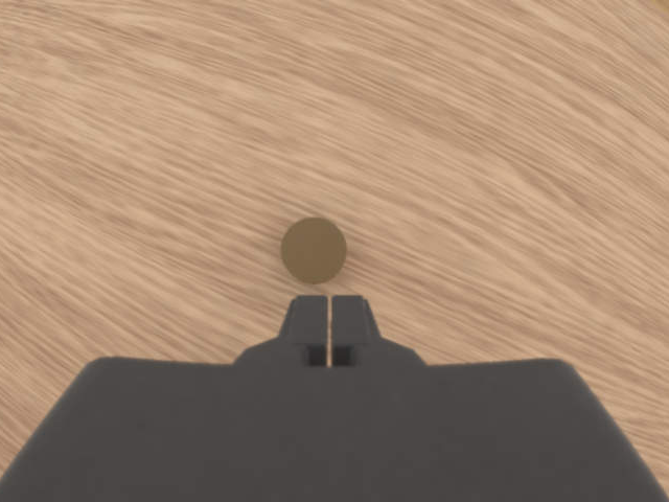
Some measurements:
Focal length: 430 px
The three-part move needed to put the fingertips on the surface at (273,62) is 1.2 inches left, 3.4 inches up and 5.0 inches forward.
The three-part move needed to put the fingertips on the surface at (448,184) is 2.4 inches right, 0.9 inches up and 3.7 inches forward.
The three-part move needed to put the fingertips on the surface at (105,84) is 5.3 inches left, 3.3 inches up and 4.8 inches forward.
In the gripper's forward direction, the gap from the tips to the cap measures 2.6 inches.
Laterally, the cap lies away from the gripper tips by 0.3 inches left.
